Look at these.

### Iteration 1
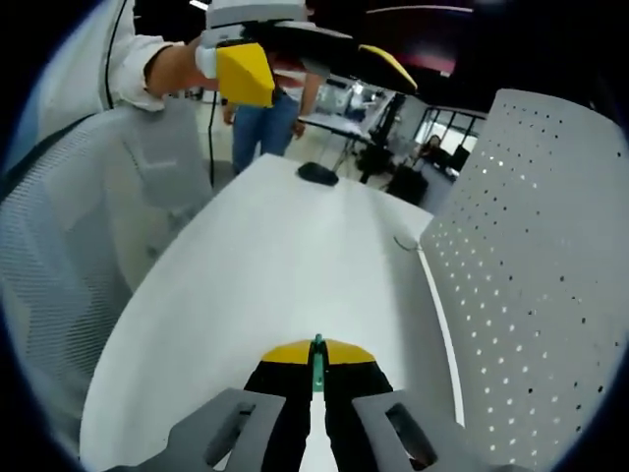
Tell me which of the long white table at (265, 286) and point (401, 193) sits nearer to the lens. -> The long white table at (265, 286) is closest.
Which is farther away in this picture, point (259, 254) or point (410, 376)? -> Point (259, 254) is the farther one.
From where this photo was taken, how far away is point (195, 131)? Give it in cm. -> Around 24.1 cm.
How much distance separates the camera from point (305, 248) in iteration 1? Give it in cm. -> Around 28.9 cm.

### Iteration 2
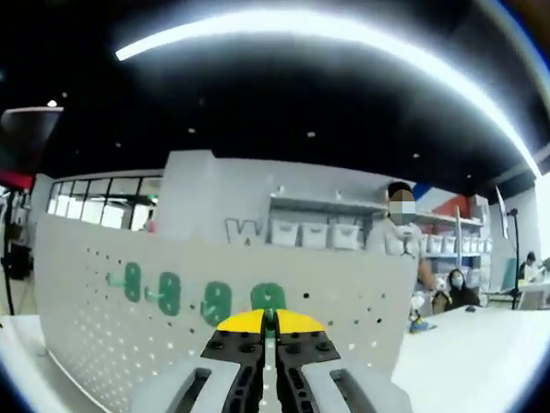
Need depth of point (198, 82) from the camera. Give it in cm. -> I'd say 168.1 cm.
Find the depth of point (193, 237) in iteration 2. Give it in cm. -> The depth is 243.8 cm.
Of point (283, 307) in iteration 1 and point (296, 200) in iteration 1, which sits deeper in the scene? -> I'd go with point (296, 200) in iteration 1.
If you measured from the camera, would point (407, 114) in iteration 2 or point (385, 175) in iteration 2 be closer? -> Closer: point (407, 114) in iteration 2
